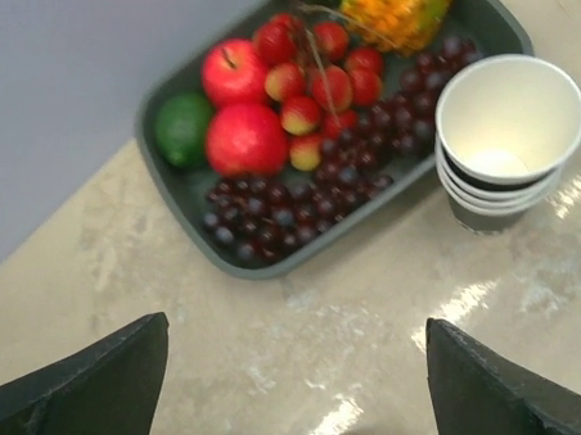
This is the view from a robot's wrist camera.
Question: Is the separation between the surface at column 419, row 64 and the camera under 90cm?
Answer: yes

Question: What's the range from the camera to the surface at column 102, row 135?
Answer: The depth is 57.1cm.

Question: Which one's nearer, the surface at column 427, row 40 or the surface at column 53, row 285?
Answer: Pretty sure it's the surface at column 427, row 40.

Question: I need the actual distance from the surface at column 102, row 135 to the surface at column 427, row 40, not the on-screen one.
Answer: It comes to 35.9cm.

